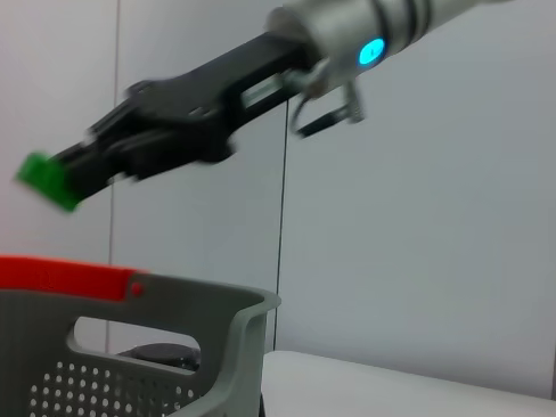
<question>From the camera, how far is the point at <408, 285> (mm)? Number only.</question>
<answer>928</answer>
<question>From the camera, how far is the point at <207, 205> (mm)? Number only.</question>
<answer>829</answer>
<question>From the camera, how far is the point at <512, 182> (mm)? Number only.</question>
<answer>873</answer>
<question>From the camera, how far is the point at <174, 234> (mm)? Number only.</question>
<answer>768</answer>
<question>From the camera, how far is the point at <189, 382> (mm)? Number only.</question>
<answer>451</answer>
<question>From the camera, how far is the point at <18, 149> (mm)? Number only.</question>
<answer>566</answer>
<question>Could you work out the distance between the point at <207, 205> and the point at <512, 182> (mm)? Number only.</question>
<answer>379</answer>
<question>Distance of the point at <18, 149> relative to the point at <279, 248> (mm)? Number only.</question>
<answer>501</answer>
